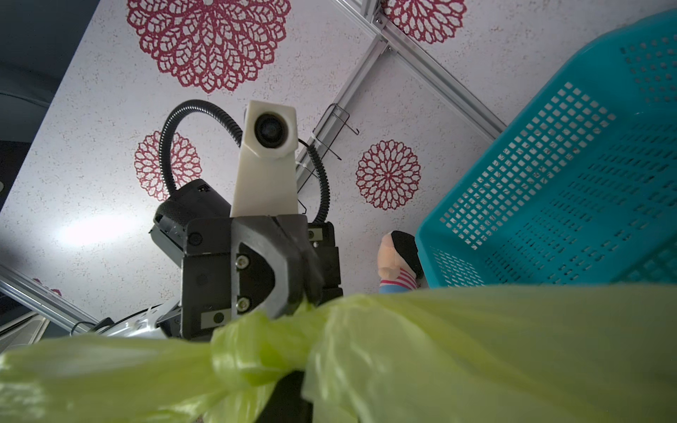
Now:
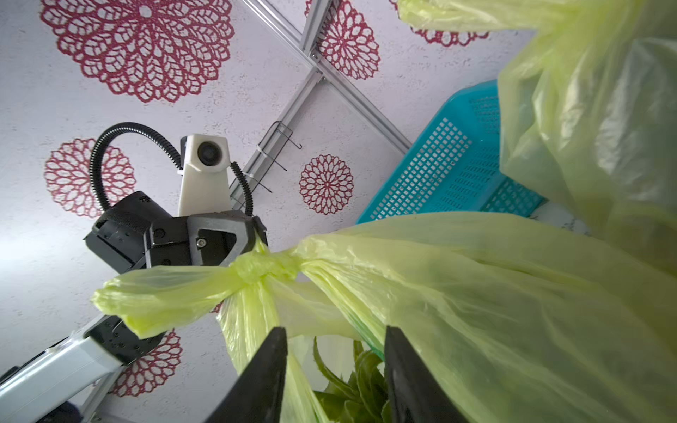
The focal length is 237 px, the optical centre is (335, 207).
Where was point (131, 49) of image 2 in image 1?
[196, 40]
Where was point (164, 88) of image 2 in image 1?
[224, 76]
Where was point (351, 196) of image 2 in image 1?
[417, 189]
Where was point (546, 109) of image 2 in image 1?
out of view
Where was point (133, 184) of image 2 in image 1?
[200, 172]
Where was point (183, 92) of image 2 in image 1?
[241, 79]
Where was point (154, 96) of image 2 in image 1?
[216, 86]
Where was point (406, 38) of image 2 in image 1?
out of view
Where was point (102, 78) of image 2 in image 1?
[173, 72]
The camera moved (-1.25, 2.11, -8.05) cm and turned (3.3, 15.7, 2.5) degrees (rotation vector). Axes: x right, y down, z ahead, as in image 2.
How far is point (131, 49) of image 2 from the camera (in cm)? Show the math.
In image 1: (196, 40)
Lens distortion: small, but non-square pixels can throw off triangulation
Depth ≈ 55.0 cm
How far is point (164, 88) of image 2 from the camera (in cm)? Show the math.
In image 1: (224, 76)
Lens distortion: small, but non-square pixels can throw off triangulation
Depth ≈ 57.5 cm
